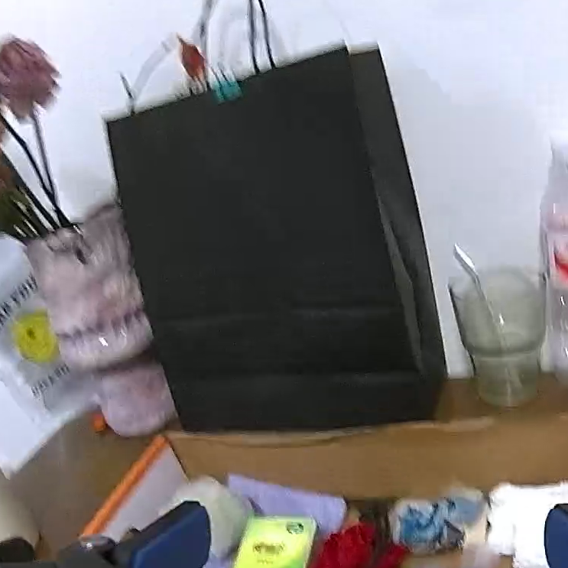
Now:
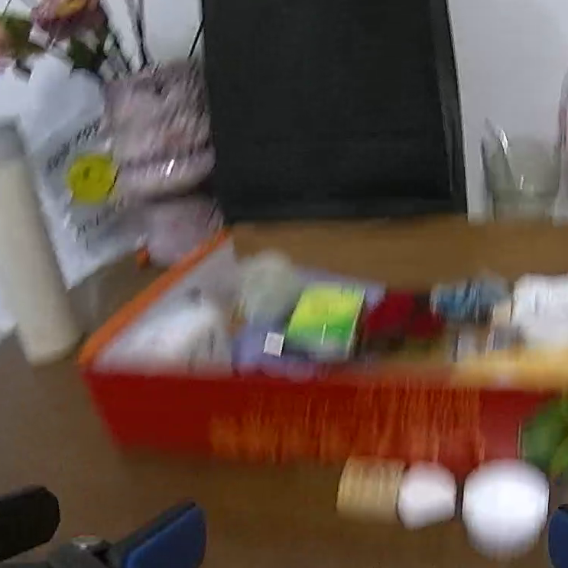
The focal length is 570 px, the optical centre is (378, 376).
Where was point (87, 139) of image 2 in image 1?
[26, 296]
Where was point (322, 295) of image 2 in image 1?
[267, 537]
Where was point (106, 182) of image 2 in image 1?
[50, 344]
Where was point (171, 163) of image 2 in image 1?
[107, 333]
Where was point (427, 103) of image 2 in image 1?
[377, 262]
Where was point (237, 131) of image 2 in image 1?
[171, 298]
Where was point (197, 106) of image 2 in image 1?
[127, 268]
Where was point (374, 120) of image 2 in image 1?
[318, 284]
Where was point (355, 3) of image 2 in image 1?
[279, 141]
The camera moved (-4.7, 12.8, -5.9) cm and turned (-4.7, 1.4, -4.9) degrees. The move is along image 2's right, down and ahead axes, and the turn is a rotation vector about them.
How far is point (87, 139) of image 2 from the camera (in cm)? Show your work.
In image 1: (26, 296)
Lens distortion: too large to triangulate
Depth by eye ≈ 62.1 cm
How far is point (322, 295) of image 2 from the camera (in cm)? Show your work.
In image 1: (267, 537)
Lens distortion: too large to triangulate
Depth by eye ≈ 43.2 cm
